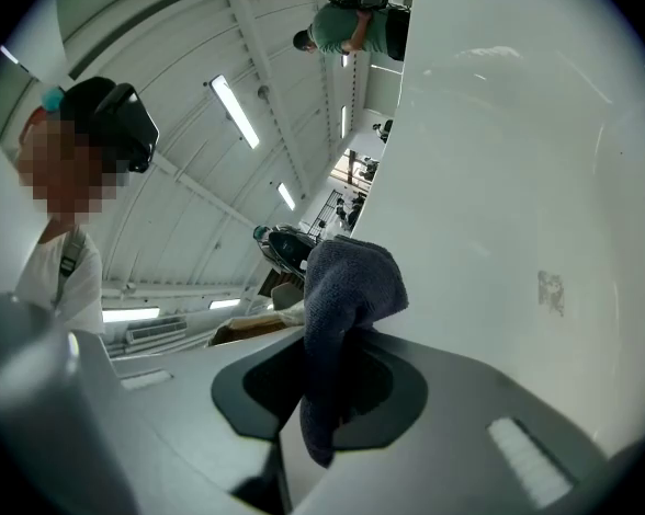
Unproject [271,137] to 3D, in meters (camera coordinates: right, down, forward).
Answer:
(-1.027, -2.358, 2.750)

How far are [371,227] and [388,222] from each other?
1.8 cm

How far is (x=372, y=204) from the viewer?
163mm

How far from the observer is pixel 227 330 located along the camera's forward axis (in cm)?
20.1

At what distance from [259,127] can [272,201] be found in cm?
189.5

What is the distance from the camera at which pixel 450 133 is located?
17.6cm

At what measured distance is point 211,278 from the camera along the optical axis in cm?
340.9

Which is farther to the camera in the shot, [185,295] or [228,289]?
[228,289]

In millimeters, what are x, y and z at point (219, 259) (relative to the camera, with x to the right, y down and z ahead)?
(-2283, 59, 3391)

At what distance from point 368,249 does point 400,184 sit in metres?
0.120

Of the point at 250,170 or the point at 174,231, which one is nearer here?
the point at 174,231

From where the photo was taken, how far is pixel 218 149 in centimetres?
199.1

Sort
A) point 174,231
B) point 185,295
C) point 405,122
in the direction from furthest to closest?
point 185,295, point 174,231, point 405,122

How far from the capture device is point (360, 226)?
157mm

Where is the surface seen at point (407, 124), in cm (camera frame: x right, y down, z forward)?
(13.6, -21.2, 20.1)

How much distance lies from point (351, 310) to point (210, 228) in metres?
3.411

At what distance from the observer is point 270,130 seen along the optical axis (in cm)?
260.9

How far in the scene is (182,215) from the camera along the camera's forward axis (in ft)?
6.791

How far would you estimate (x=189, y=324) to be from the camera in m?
3.083

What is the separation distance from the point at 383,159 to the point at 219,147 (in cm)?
287.1

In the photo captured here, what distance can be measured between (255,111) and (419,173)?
321.3 centimetres

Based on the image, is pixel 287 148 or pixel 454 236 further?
pixel 287 148

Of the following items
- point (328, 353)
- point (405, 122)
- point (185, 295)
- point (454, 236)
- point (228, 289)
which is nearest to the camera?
point (328, 353)
